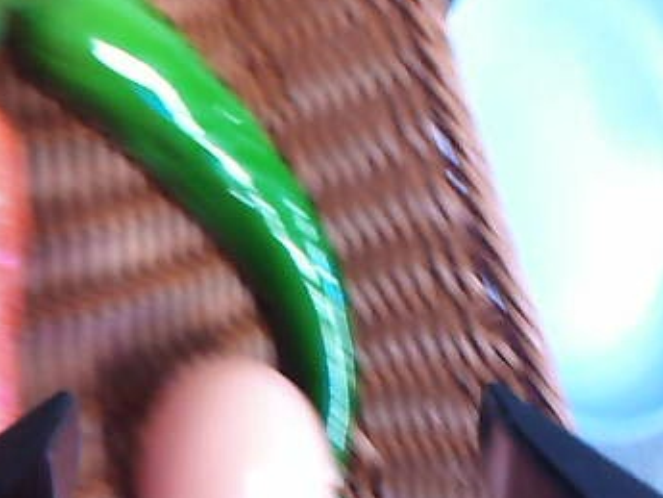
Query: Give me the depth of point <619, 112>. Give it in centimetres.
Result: ~42.2 centimetres
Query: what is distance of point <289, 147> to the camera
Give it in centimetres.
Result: ~26.2 centimetres
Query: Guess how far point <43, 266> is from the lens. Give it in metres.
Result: ~0.210 metres
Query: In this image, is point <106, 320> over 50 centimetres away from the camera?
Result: no
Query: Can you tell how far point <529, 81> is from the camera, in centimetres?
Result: ~37.9 centimetres
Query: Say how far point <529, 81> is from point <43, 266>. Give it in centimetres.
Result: ~24.2 centimetres
